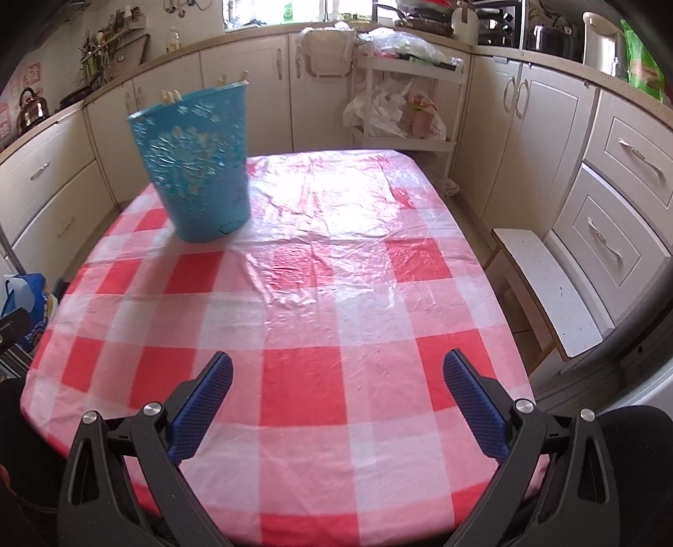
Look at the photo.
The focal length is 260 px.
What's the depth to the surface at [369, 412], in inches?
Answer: 5.8 inches
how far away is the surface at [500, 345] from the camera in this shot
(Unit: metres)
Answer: 0.174 metres
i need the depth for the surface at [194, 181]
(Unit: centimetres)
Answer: 20.8 centimetres
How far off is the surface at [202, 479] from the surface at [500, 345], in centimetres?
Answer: 23.5 centimetres
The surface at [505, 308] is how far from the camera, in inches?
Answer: 29.0 inches
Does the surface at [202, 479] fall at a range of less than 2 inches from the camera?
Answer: no
